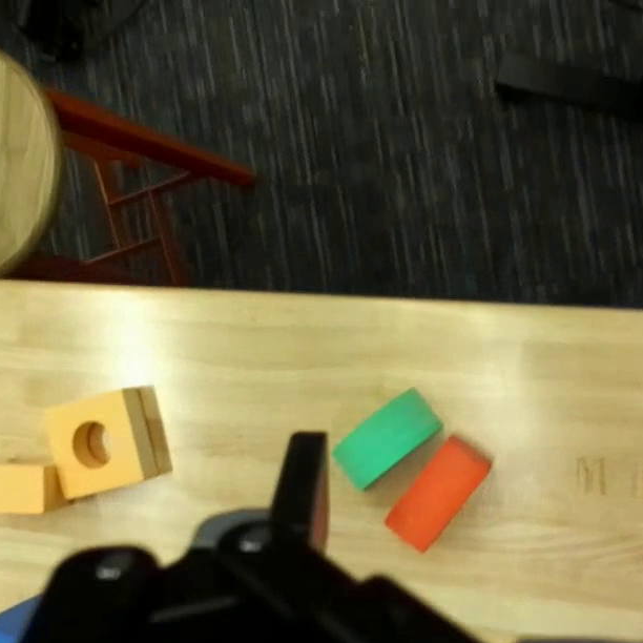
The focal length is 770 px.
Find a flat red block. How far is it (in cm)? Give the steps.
Location: (438, 493)
Endpoints: (401, 538), (475, 445)
Size in pixels = √((475 - 401)² + (538 - 445)²) = 119 px
True size ≈ 8.4 cm
Depth = focal length × true size / size in pixels = 770 × 8.4 / 119 = 54.4 cm
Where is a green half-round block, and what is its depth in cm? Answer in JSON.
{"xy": [386, 439], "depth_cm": 54.3}
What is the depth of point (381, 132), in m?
1.558
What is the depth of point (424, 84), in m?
1.528
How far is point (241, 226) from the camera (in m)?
1.648
